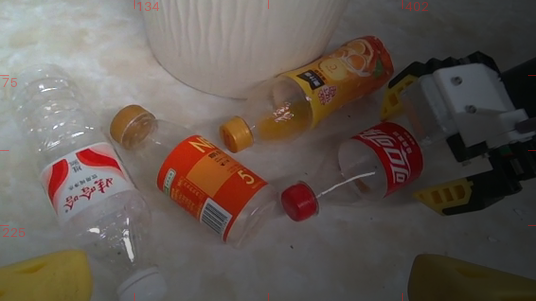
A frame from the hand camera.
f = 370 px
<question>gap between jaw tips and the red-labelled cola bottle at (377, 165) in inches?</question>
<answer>9.6 inches</answer>
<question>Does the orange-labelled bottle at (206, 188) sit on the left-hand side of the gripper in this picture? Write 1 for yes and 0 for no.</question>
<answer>1</answer>
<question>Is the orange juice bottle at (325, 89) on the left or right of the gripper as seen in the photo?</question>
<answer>right</answer>
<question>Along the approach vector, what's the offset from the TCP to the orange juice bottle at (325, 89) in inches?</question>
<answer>10.8 inches</answer>
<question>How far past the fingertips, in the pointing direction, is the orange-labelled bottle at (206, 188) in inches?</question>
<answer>6.6 inches</answer>
